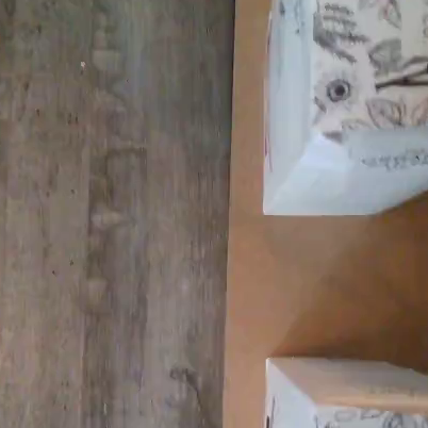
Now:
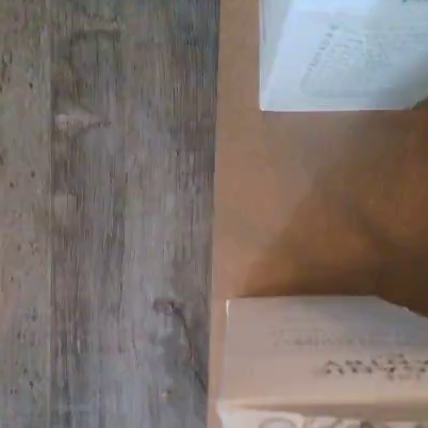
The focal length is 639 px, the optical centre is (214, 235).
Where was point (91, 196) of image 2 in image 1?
[119, 281]
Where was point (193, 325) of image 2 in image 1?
[203, 390]
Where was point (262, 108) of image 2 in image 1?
[265, 212]
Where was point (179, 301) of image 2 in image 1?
[192, 370]
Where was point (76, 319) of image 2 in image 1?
[103, 387]
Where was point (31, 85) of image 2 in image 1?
[73, 191]
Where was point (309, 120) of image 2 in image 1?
[301, 223]
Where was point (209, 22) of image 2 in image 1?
[217, 143]
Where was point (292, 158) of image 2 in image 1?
[288, 252]
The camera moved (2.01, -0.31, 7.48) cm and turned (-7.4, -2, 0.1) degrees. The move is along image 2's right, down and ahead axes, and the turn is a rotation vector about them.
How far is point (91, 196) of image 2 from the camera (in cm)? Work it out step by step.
Same point in image 1: (119, 281)
Lens distortion: small
With the camera's turn undone = (119, 281) rotated by (7.4, 2, -0.1) degrees = (142, 198)
Parallax in x = 142 - 91 = 51 px
Pixels from centre = 142 - 214 = -72 px
Depth = (focal length * move right - pixels from centre * move ahead) / parallax = (639 * 2.01 - (-72) * 7.48) / 51 = (1284.39 - (-538.56)) / 51 = 1822.95 / 51 = 35.7 cm
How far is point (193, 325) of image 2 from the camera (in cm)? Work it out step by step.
Same point in image 1: (203, 390)
Lens distortion: small
With the camera's turn undone = (203, 390) rotated by (7.4, 2, -0.1) degrees = (226, 305)
Parallax in x = 226 - 193 = 33 px
Pixels from centre = 226 - 214 = 12 px
Depth = (focal length * move right - pixels from centre * move ahead) / parallax = (639 * 2.01 - 12 * 7.48) / 33 = (1284.39 - 89.76) / 33 = 1194.63 / 33 = 36.2 cm
